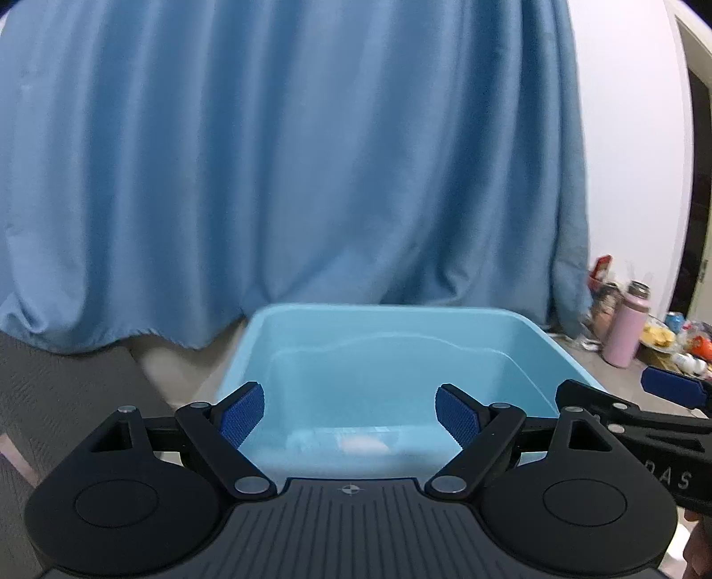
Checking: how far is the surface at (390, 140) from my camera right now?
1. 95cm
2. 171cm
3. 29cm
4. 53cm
4.
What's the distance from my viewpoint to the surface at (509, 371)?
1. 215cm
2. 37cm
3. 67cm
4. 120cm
2.
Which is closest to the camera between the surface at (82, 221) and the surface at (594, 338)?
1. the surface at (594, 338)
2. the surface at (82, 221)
2.
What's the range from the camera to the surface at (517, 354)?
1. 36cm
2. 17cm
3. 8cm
1.
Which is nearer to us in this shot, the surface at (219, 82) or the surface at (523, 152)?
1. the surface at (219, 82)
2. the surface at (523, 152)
1.
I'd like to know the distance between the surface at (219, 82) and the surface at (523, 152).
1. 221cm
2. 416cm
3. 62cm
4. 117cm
3.
